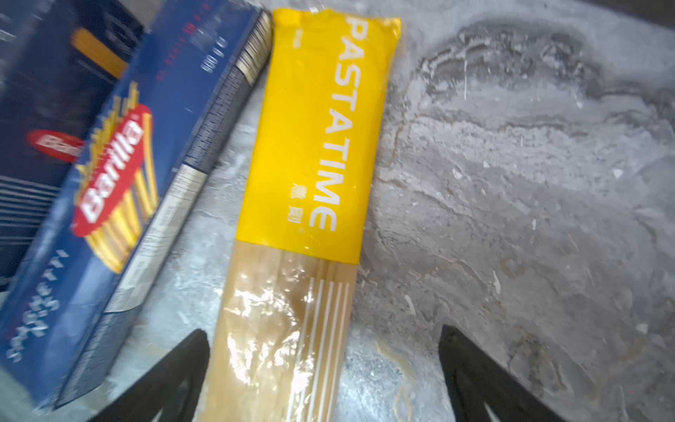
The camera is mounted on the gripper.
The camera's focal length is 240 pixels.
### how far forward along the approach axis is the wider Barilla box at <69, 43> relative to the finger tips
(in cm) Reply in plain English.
Something like 10.0 cm.

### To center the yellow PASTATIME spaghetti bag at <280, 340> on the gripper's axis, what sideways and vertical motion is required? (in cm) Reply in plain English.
The alignment correction needed for the yellow PASTATIME spaghetti bag at <280, 340> in the gripper frame is 2.7 cm left and 4.0 cm down.

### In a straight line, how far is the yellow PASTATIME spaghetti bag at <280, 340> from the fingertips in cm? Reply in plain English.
Estimated at 5.7 cm.

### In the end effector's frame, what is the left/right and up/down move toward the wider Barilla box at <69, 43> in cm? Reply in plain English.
Needs 15.1 cm left and 10.7 cm up to point at the wider Barilla box at <69, 43>.

